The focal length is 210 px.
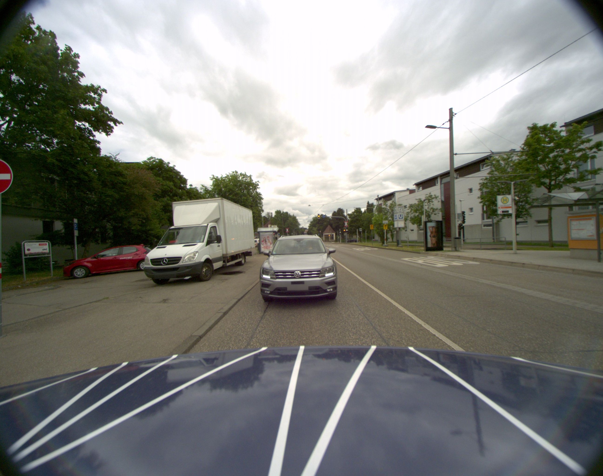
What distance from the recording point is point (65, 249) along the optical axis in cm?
1704

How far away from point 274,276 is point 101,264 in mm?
11374

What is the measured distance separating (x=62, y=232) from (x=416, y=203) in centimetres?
4701

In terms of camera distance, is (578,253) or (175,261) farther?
(578,253)

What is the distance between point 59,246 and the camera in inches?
559

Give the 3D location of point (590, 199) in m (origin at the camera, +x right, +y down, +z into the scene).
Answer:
(10.12, -1.45, 7.44)

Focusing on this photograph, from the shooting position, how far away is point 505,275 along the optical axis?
7.99 meters

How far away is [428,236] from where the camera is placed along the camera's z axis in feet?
52.8

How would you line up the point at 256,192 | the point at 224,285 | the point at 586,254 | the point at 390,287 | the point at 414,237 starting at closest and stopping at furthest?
the point at 390,287, the point at 224,285, the point at 586,254, the point at 414,237, the point at 256,192

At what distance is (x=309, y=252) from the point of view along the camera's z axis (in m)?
6.62

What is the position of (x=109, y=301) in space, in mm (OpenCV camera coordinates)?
(-5632, 1781, 6176)

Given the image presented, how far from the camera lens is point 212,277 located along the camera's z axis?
8.22 meters

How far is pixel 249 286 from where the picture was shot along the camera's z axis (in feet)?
24.3

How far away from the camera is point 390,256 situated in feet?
53.8

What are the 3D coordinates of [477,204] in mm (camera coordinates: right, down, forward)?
(23304, -4730, 28261)

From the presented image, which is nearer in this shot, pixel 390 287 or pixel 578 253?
pixel 390 287

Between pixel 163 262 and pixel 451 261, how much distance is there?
13782 millimetres

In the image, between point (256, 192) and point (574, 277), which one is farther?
point (256, 192)

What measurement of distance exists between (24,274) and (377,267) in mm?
19250

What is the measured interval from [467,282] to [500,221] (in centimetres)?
2268

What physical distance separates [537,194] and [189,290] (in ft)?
108

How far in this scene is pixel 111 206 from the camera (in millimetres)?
13770

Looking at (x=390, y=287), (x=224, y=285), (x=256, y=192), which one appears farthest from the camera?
(x=256, y=192)
